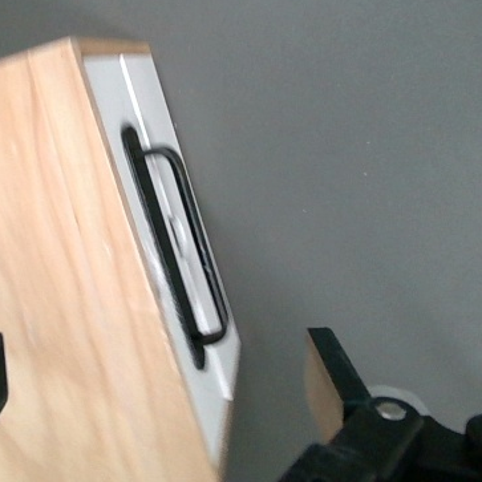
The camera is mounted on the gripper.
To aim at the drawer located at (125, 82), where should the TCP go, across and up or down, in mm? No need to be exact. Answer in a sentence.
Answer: The offset is 42 millimetres to the left and 109 millimetres up.
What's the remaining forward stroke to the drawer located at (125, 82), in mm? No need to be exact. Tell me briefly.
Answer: Approximately 263 millimetres.
